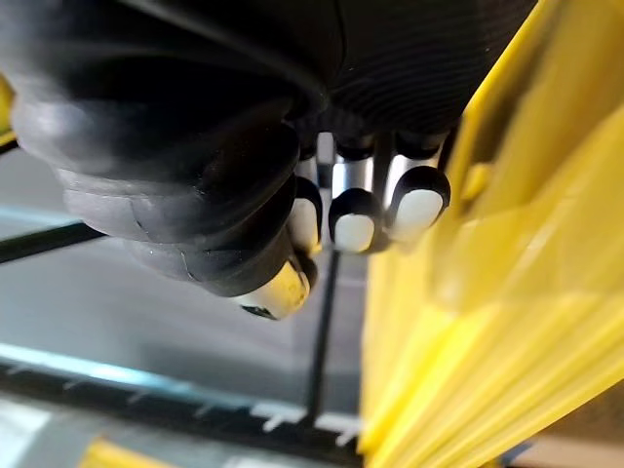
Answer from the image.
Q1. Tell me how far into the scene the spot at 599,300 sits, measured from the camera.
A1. It's roughly 4.4 inches from the lens.

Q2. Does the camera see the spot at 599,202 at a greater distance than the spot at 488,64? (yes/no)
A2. yes

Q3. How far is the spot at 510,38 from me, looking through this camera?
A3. Looks like 2.6 inches.

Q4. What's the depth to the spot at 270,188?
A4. It's roughly 2.8 inches from the lens.

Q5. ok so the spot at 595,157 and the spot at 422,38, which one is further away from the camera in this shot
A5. The farther one is the spot at 595,157.

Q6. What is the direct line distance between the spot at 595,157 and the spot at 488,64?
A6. Somewhere around 3.6 inches.

